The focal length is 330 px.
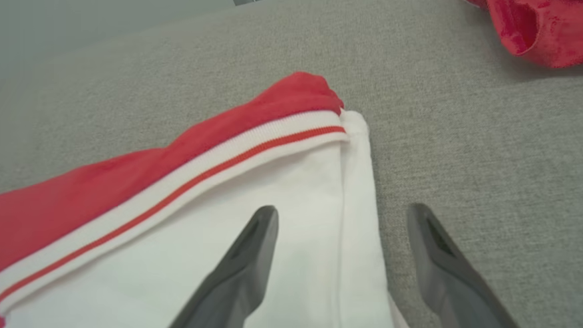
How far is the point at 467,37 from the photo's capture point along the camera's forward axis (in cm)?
20.1

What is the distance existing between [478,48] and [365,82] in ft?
0.235

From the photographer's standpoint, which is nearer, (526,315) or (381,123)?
(526,315)

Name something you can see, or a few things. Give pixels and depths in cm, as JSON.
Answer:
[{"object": "white sleeve", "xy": [304, 217], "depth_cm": 13.6}]

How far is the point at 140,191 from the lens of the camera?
159 millimetres

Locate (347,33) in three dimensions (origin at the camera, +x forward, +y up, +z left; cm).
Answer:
(24.6, 9.6, -4.1)

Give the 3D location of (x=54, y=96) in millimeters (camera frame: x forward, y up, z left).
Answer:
(325, 61, 217)

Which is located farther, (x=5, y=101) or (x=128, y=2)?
(x=128, y=2)

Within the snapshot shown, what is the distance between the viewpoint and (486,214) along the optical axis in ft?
0.401

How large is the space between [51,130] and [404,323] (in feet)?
0.957

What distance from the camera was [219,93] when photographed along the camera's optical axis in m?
0.235

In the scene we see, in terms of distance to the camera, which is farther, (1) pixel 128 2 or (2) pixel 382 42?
(1) pixel 128 2

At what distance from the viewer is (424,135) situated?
15.7 cm

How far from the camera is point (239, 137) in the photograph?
15.0 centimetres

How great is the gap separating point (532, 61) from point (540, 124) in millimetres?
50

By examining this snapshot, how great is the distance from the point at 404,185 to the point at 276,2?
275 mm

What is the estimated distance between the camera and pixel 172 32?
0.364m

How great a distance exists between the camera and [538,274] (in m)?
0.103
